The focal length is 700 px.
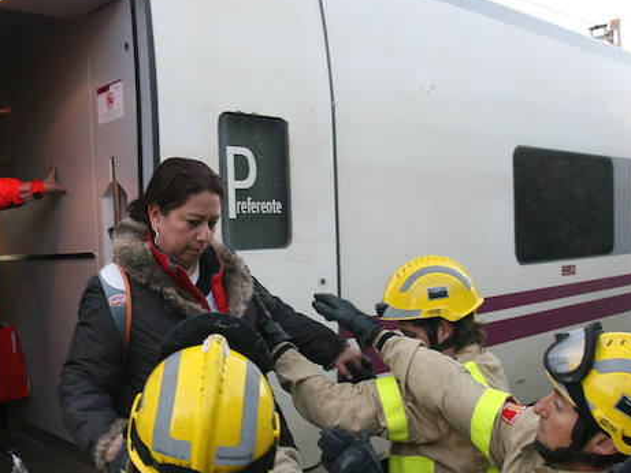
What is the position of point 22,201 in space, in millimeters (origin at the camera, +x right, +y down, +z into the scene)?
(-1446, -173, 3344)

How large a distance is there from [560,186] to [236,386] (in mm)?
4432

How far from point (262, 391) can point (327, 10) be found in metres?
2.71

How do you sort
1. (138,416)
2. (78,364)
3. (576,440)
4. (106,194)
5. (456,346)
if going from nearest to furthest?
(138,416)
(576,440)
(78,364)
(456,346)
(106,194)

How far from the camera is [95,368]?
2.10m

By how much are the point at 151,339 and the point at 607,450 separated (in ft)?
4.30

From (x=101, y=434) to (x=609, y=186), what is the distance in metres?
4.91

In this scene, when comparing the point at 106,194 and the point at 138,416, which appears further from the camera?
the point at 106,194

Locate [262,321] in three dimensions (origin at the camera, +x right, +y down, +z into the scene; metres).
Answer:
(-0.20, 0.32, 2.61)

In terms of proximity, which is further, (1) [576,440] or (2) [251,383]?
(1) [576,440]

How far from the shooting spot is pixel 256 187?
3244 millimetres

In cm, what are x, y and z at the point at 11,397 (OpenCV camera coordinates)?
(-164, 87, 359)

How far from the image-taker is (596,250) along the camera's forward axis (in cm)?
564

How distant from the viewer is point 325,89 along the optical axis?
3.55 metres

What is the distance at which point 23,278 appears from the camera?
381cm

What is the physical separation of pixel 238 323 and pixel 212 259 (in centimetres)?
78

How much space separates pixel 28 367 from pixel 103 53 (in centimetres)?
182

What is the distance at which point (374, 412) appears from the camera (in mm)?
2415

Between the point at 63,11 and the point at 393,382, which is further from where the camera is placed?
the point at 63,11

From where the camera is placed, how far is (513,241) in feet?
15.8

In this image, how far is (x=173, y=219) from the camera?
2268mm

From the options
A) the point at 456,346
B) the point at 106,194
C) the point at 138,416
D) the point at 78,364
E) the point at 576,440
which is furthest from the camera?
the point at 106,194

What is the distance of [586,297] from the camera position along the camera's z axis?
551 cm
